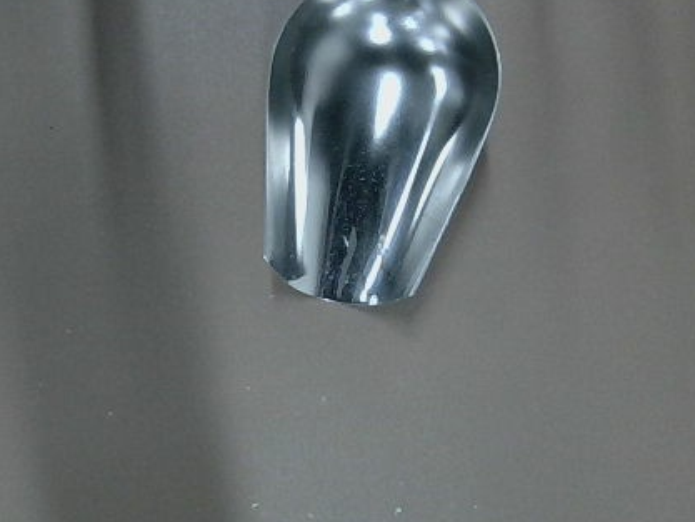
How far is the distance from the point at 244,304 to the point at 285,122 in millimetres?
87

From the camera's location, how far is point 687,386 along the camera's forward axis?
36.3cm

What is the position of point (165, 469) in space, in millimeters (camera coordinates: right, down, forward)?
(-85, 98, 355)

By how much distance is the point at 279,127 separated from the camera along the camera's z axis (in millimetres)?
330

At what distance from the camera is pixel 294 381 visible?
35.7 centimetres

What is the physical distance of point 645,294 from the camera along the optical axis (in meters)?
0.363

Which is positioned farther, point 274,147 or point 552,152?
point 552,152

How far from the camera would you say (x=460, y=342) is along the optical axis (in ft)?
1.180

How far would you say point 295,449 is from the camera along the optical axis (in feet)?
1.171

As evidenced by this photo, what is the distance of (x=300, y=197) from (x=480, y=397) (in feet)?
0.408

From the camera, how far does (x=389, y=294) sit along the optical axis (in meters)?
0.340

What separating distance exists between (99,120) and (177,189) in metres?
0.049

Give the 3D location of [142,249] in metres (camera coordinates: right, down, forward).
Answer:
(-0.096, -0.005, 0.354)

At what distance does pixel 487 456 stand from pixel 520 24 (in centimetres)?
19.9

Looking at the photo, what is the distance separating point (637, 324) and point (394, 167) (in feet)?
0.446

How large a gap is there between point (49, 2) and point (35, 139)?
0.064 metres

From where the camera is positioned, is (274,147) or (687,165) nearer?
(274,147)

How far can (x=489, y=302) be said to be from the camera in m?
0.360

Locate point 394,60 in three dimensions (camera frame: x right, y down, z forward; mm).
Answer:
(19, -83, 324)

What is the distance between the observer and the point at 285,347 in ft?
1.170

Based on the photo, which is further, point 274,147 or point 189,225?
point 189,225
